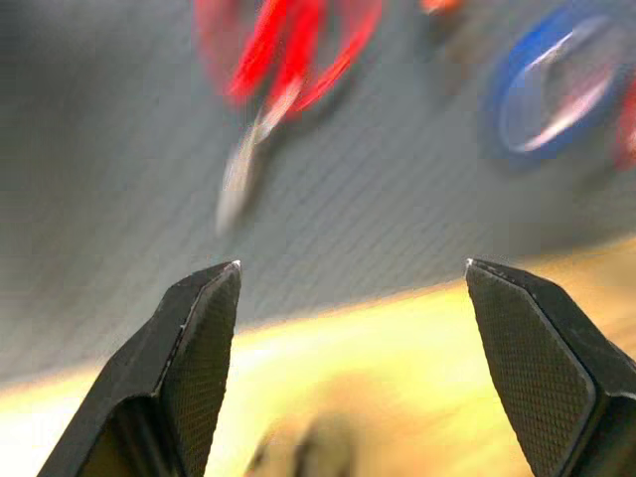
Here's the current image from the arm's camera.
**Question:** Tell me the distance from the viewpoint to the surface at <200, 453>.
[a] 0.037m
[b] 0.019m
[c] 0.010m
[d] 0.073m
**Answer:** d

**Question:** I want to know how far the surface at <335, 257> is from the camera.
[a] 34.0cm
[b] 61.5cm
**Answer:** a

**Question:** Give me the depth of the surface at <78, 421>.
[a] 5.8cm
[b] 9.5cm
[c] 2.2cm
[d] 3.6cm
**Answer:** a

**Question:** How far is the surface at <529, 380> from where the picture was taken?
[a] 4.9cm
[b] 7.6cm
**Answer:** b

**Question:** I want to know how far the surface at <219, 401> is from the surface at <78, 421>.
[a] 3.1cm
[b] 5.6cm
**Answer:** a

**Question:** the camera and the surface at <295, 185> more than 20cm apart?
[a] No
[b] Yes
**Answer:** b

